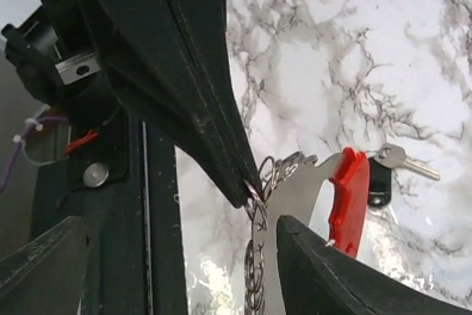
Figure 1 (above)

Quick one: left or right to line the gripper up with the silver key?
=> right
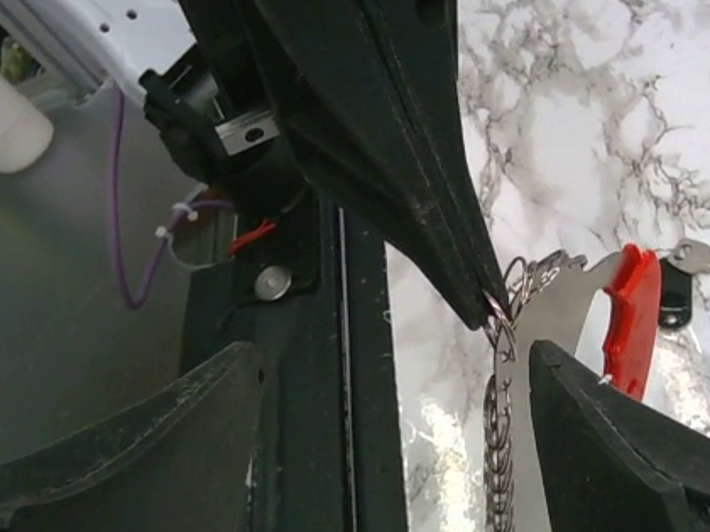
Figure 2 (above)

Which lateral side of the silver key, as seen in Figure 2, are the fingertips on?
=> left
